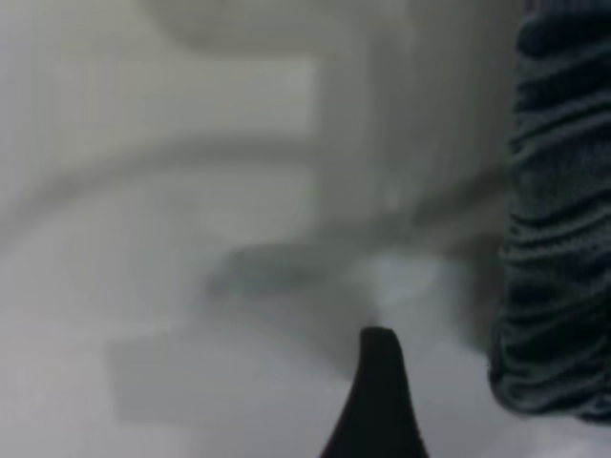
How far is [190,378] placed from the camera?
0.21 meters

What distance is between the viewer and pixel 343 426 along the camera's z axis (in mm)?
89

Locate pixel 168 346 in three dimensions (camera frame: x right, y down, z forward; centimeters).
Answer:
(-5.1, 3.9, 20.7)

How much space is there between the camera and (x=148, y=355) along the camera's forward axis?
0.681ft

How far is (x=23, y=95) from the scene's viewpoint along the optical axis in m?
0.18

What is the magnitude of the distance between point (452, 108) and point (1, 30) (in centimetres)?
14.3

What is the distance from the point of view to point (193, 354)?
208 millimetres

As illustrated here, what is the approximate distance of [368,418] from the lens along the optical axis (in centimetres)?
9.2

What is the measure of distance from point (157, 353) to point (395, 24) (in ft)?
0.45

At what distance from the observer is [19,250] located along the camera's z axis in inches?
7.78

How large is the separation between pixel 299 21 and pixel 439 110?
53 millimetres

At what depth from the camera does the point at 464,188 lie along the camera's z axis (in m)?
0.20

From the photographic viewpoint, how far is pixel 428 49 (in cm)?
18.7

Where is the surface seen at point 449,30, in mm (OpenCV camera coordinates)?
(44, -66, 187)

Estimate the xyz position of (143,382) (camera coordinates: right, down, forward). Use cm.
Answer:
(-6.0, 5.2, 21.0)
